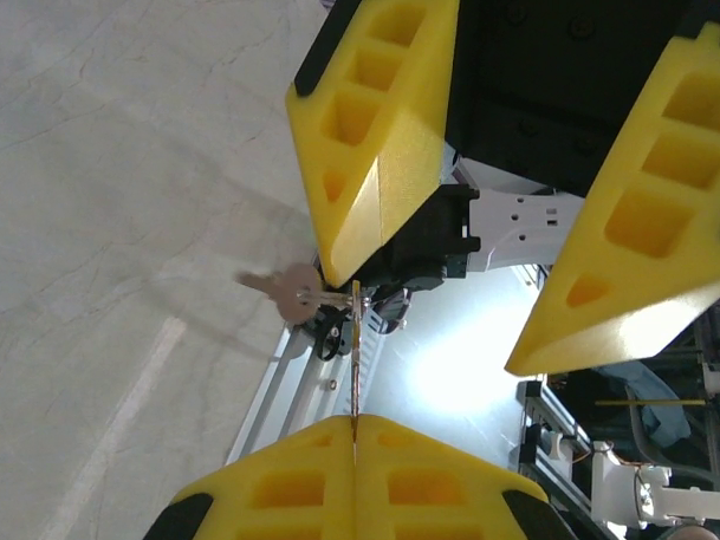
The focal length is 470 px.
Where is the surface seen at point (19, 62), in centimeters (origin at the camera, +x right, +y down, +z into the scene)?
(-21.9, -13.4, 29.1)

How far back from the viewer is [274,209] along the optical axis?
1.433 ft

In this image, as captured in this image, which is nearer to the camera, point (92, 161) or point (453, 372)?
point (92, 161)

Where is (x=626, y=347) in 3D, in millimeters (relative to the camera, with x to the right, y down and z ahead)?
(47, 14, 82)

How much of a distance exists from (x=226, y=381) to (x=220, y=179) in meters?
0.17

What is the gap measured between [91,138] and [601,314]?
13.71 inches

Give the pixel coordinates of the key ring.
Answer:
[355, 353]

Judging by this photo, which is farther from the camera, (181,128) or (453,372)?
(453,372)

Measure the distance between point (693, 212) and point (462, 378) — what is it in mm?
609

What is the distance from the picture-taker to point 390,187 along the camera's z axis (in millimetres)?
103

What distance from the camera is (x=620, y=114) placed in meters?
0.12

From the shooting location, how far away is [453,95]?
117 millimetres

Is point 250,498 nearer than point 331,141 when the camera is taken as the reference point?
Yes

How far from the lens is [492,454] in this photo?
0.68 meters

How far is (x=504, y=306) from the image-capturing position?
2.621 feet

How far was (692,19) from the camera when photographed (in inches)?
3.13

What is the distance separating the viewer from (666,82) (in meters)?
0.08

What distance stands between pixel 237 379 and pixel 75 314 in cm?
13.3
